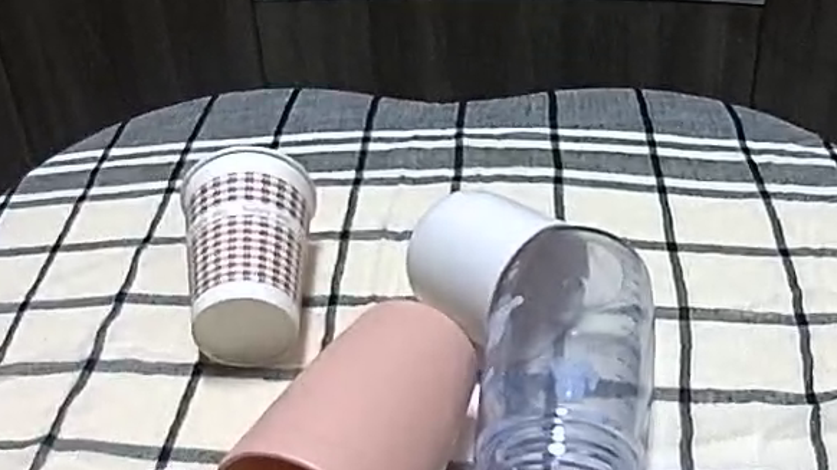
Putting the white cup at [465, 245] into the spot the patterned paper cup at [248, 253] currently occupies means moving it which way in the image, right or left?

left

Scanning this photo from bottom to top, which of the pink cup at [345, 456] or the white cup at [465, 245] do you reach last?

the white cup

Is the right half of the image free of the patterned paper cup at [248, 253]?

yes

